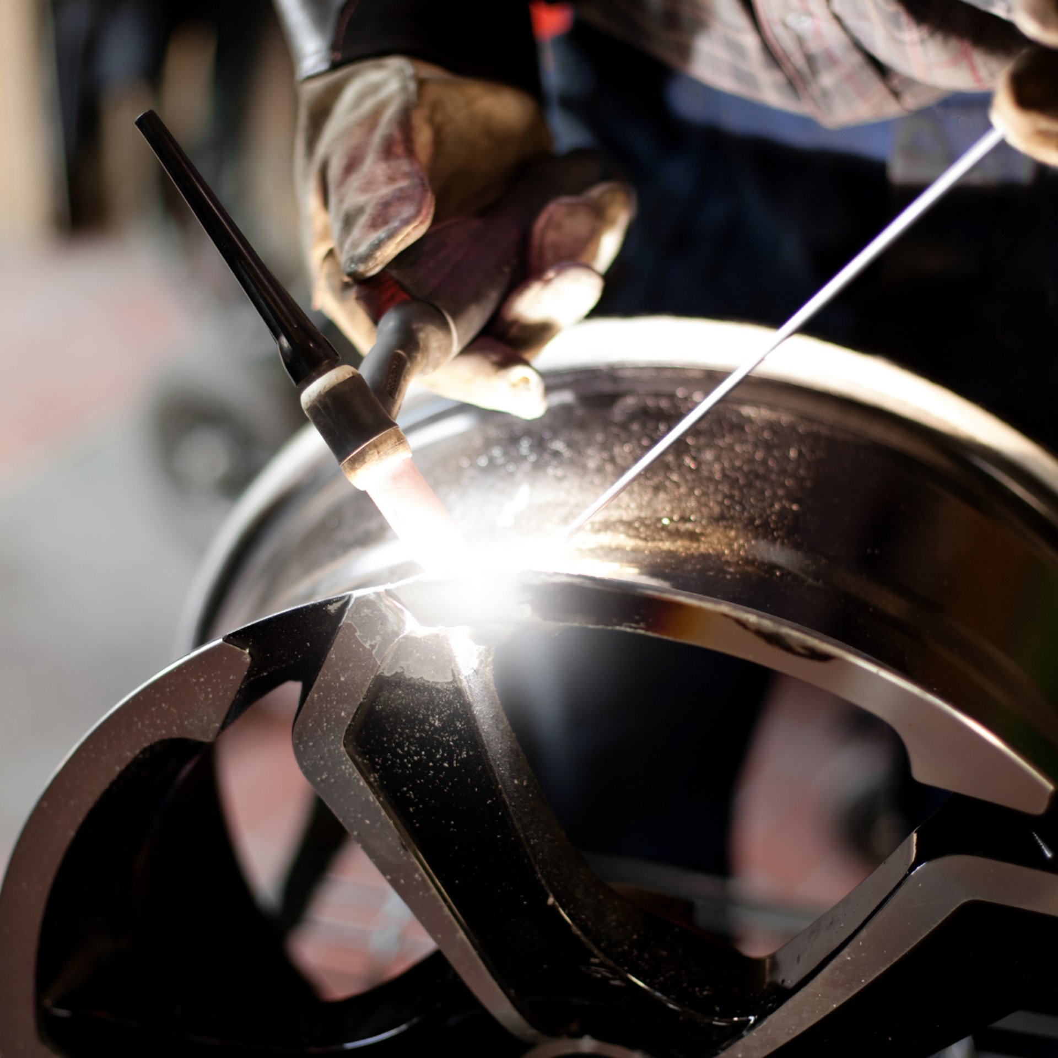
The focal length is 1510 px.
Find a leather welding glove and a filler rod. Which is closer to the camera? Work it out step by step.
Leather welding glove: pixel (425, 180), depth ≈ 58.3 cm
Filler rod: pixel (798, 318), depth ≈ 52.1 cm
Depths: 52.1 < 58.3
Closer: filler rod
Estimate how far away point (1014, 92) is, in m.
0.492
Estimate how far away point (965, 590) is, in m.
0.550
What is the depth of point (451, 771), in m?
0.516
